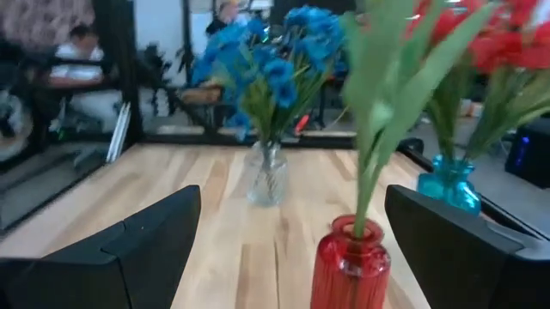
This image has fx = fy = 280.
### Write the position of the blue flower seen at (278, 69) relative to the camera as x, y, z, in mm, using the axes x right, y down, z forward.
(5, -103, 347)

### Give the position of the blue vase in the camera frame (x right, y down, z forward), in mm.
(209, 41, 341)

